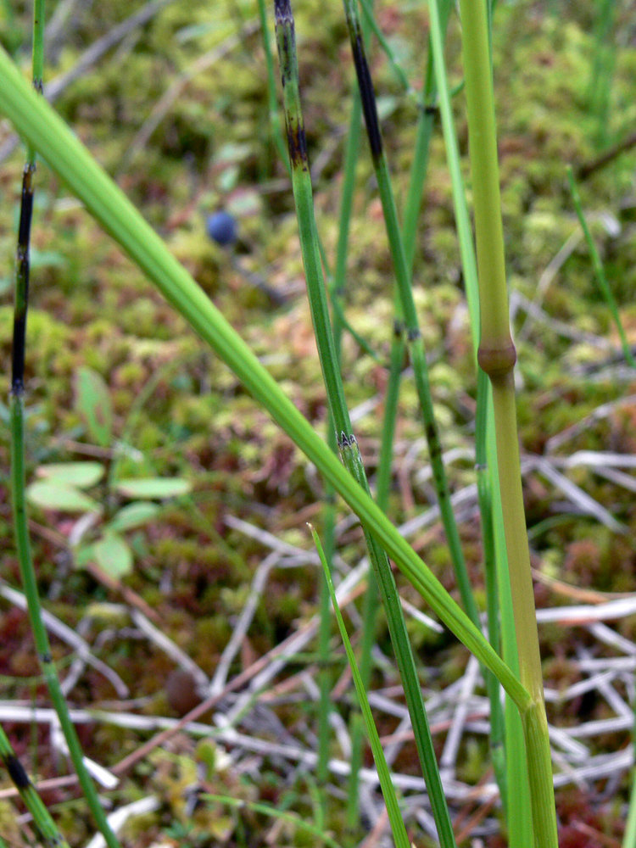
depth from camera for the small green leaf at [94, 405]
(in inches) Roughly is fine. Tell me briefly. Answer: The small green leaf at [94, 405] has a depth from the camera of 8 in.
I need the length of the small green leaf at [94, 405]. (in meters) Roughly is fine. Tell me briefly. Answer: End to end, the small green leaf at [94, 405] spans about 0.02 m.
